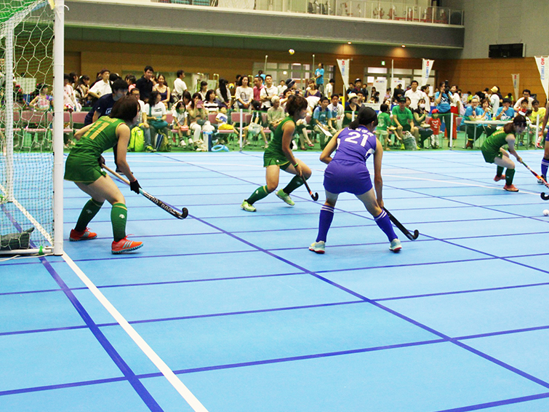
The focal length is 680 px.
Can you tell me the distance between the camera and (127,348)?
4.27 metres

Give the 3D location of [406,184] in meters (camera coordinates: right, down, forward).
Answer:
(2.43, -0.39, 12.46)

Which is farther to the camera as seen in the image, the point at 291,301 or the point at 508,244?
the point at 508,244

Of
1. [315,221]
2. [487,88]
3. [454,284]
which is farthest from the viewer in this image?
[487,88]

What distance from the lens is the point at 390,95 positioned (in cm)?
3277

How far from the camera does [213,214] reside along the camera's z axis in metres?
9.09

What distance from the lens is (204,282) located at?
229 inches

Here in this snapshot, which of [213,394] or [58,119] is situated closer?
[213,394]

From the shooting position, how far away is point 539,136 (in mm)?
23110

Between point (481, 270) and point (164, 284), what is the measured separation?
292 centimetres

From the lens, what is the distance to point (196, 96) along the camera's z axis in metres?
19.2

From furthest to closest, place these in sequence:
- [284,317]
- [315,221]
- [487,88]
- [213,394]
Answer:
[487,88] → [315,221] → [284,317] → [213,394]

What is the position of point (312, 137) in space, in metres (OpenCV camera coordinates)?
(1.13, -2.05, 20.33)

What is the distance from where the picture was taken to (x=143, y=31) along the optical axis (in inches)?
1270

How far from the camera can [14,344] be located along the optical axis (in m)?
4.31

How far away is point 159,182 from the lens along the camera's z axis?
11939mm

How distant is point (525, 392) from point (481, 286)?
84.8 inches

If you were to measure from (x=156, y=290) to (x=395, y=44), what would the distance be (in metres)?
32.7

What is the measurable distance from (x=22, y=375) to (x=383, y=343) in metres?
2.19

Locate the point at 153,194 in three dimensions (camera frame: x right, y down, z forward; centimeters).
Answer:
(-184, -17, 1045)

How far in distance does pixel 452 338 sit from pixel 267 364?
4.30 ft

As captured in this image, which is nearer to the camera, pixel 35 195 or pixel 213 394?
pixel 213 394

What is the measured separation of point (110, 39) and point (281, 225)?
86.8ft
